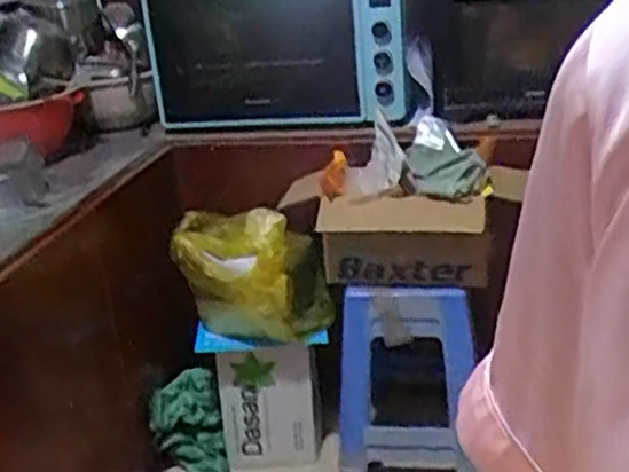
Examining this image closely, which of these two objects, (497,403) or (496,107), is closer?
(497,403)

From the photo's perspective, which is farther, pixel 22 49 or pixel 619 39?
pixel 22 49

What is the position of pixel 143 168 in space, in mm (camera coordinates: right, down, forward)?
(-403, -158, 1904)

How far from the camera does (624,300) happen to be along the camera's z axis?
0.242m

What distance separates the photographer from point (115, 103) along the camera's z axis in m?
2.109

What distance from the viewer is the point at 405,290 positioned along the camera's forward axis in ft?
5.829

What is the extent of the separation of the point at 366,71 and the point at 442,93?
0.179 meters

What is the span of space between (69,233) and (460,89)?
0.897 metres

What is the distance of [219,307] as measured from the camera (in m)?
1.831

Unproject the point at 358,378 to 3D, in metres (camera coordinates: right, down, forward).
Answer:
(0.099, 0.324, 1.840)

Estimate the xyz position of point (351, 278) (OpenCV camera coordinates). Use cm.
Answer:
(8.0, 9.4, 177.0)

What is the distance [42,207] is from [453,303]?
38.14 inches

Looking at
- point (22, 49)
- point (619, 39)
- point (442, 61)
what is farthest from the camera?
point (442, 61)

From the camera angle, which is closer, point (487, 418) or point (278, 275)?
point (487, 418)

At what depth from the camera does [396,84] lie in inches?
71.47

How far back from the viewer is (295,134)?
1.849m

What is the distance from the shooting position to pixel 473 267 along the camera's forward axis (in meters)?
1.749

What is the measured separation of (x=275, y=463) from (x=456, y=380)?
47.6cm

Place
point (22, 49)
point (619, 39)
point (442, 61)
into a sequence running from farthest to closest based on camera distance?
1. point (442, 61)
2. point (22, 49)
3. point (619, 39)

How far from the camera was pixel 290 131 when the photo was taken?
1.847 metres

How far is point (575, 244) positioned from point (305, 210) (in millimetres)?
1491

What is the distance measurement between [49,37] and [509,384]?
5.094 feet

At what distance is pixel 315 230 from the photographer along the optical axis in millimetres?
1657
